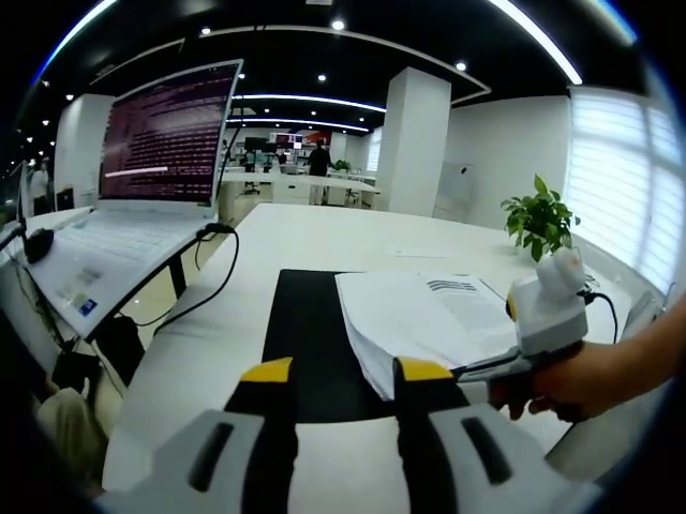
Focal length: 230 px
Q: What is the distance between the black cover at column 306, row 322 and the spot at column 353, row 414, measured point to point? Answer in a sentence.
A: The segment joining the black cover at column 306, row 322 and the spot at column 353, row 414 has a length of 0.154 m.
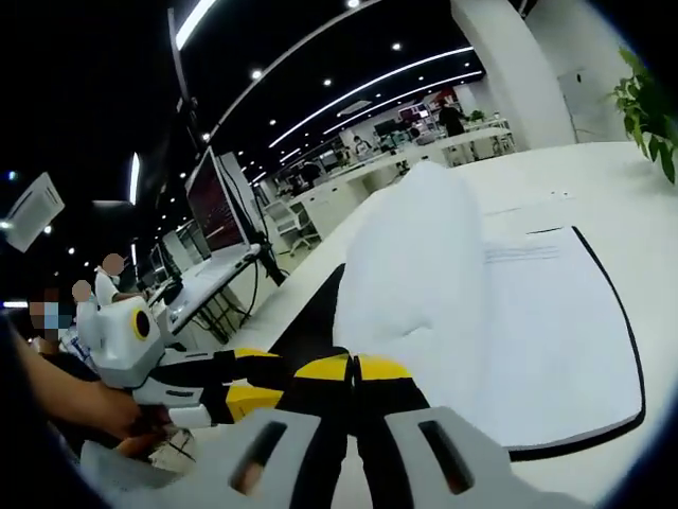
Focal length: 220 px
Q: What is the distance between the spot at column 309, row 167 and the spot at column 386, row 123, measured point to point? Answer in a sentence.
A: The segment joining the spot at column 309, row 167 and the spot at column 386, row 123 has a length of 2.261 m.
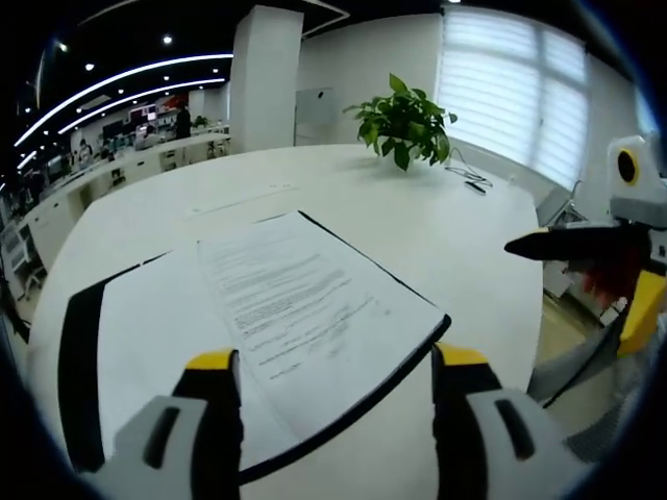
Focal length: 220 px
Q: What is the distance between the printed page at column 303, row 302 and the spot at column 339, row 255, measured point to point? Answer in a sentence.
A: The segment joining the printed page at column 303, row 302 and the spot at column 339, row 255 has a length of 0.091 m.
